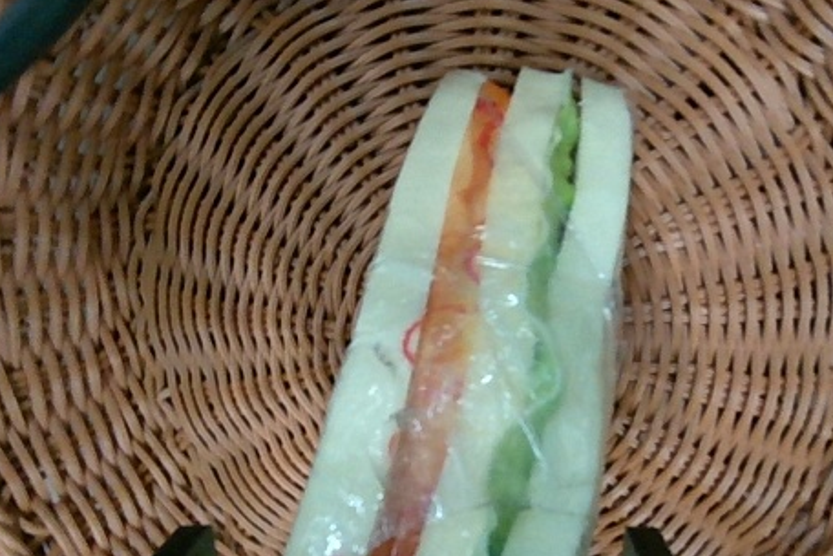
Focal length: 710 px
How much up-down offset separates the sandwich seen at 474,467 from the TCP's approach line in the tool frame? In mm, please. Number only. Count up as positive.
33
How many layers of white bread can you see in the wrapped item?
There are three layers of white bread.
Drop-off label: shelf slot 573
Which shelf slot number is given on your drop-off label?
Slot 573
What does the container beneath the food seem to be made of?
It seems to be made of woven wicker or a similar material.
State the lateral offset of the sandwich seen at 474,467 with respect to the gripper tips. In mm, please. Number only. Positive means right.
11
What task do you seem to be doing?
I seem to be picking up a sandwich from a basket or placing it there.
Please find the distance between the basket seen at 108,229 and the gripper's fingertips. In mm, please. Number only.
138
